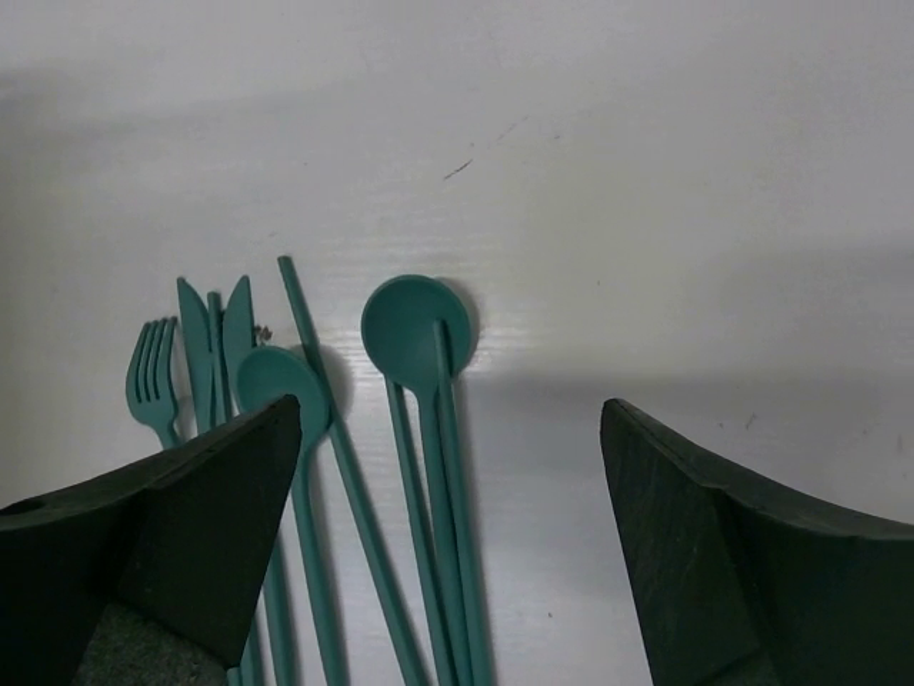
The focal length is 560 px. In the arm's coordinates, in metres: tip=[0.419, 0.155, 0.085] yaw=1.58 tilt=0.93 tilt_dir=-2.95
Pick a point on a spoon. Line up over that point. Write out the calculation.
Spoon: at (272, 372)
Spot straight below the gripper: (499, 395)
Gap right in the image ≈ -0.089 m
Gap up in the image ≈ 0.009 m
Image right, in the arm's axes = (cos(yaw), sin(yaw)) = (cos(1.58), sin(1.58)) = (-0.009, 1.000)
Image up, in the arm's axes = (-sin(yaw), cos(yaw)) = (-1.000, -0.009)
Move = gap right · image right + gap up · image up = -0.089 · (-0.009, 1.000) + 0.009 · (-1.000, -0.009) = (-0.008, -0.089) m
Target = tip + move = (0.419, 0.155) + (-0.008, -0.089) = (0.411, 0.066) m
Distance to move = √((-0.008)² + (-0.089)²) = 0.089 m
Already lined up (within 0.02 m)? 0.089 ≥ 0.02, so no
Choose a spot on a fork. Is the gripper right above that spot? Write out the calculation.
Fork: at (150, 389)
Spot straight below the gripper: (499, 395)
Gap right in the image ≈ -0.149 m
Gap up in the image ≈ 0.000 m
Image right, in the arm's axes = (cos(yaw), sin(yaw)) = (cos(1.58), sin(1.58)) = (-0.009, 1.000)
Image up, in the arm's axes = (-sin(yaw), cos(yaw)) = (-1.000, -0.009)
Move = gap right · image right + gap up · image up = -0.149 · (-0.009, 1.000) + 0.000 · (-1.000, -0.009) = (0.001, -0.149) m
Target = tip + move = (0.419, 0.155) + (0.001, -0.149) = (0.420, 0.006) m
Distance to move = √(0.001² + (-0.149)²) = 0.149 m
Lined up (within 0.02 m)? 0.149 ≥ 0.02, so no
